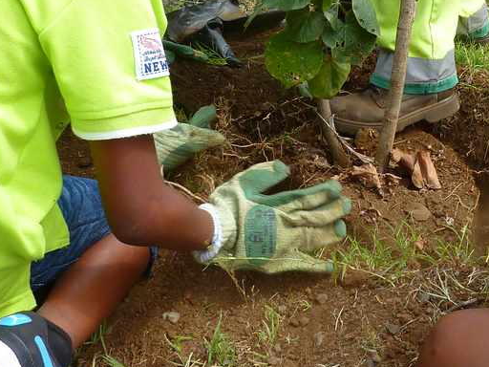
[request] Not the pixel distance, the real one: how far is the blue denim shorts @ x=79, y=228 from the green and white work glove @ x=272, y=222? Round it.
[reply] About 0.3 metres
